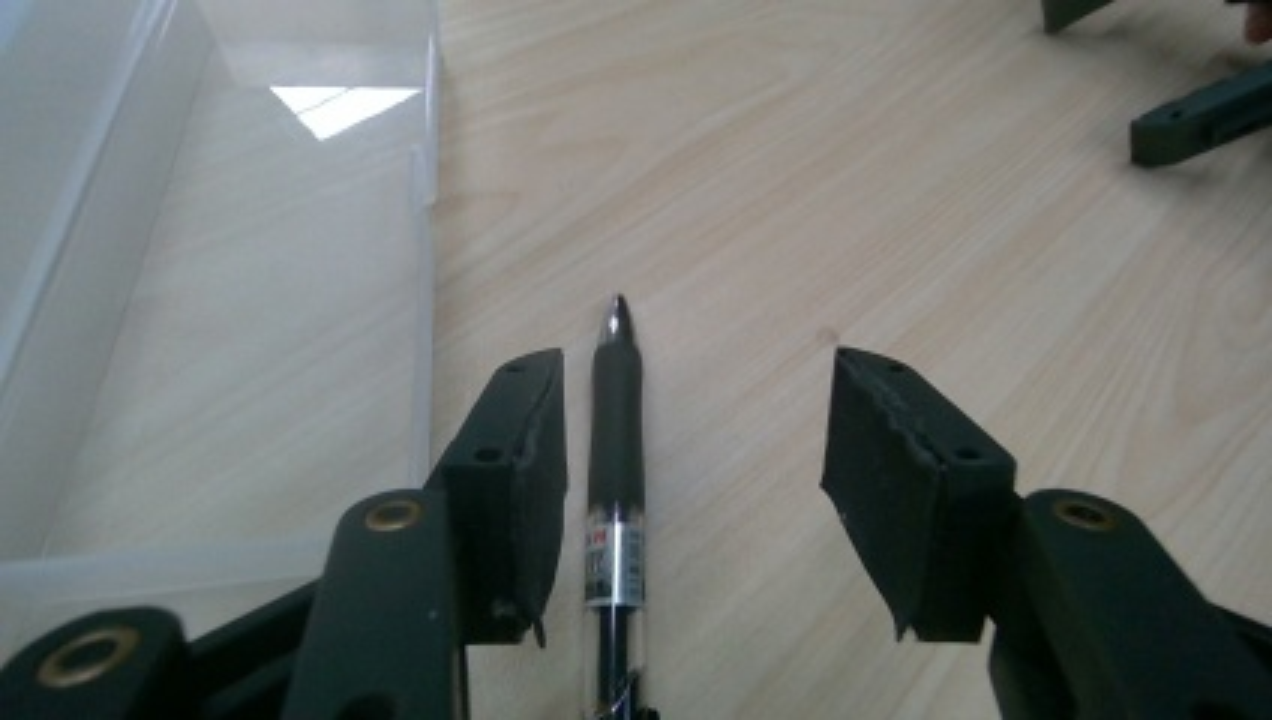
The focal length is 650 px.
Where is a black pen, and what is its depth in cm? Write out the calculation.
Pixel: (616, 463)
Opposite edges: (589, 508), (643, 506)
Apparent size = sqrt((643 - 589)^2 + (508 - 506)^2) = 54 px
Real size: about 1.1 cm
Distance = focal length * real size / apparent size = 650 * 1.1 / 54 = 13.2 cm
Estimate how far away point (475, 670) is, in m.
0.120
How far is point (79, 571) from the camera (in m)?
0.120
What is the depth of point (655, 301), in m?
0.170
